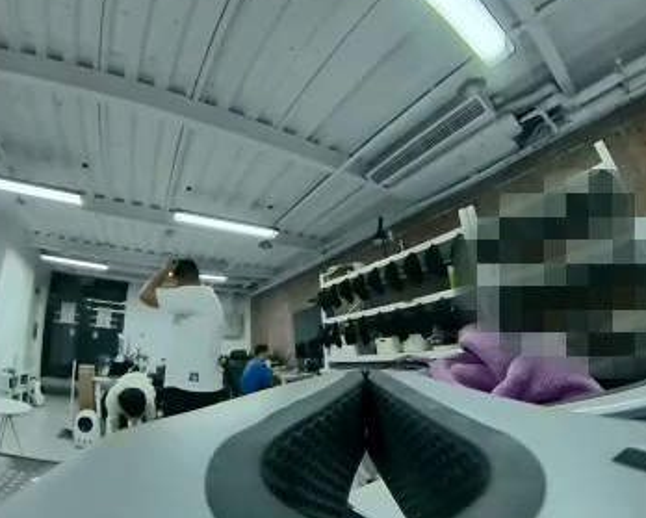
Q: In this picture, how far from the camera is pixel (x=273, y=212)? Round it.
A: 390 centimeters
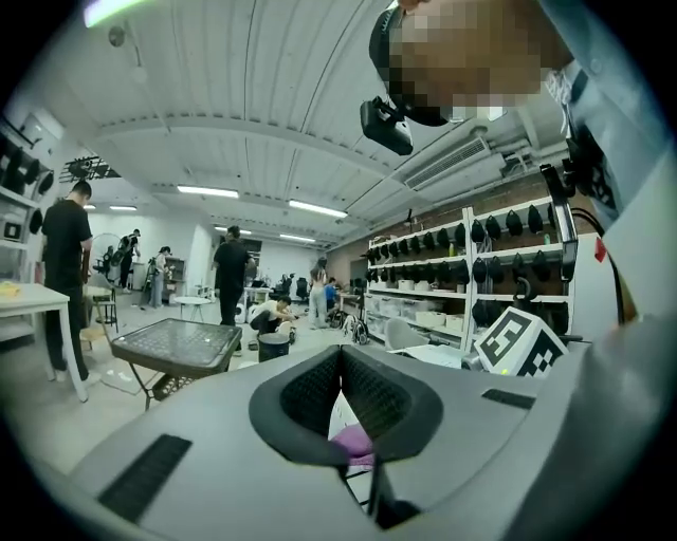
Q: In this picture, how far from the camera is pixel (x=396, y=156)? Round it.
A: 203 centimeters
